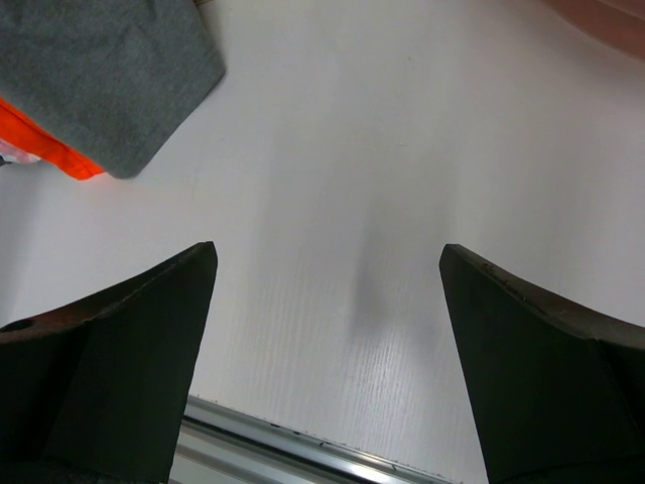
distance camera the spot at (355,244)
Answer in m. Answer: 0.315 m
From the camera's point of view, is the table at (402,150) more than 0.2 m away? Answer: yes
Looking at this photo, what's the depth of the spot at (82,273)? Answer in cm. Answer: 39.6 cm
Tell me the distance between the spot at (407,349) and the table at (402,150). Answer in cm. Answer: 15.7 cm
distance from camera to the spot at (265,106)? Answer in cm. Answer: 36.2 cm
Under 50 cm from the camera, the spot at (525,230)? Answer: yes
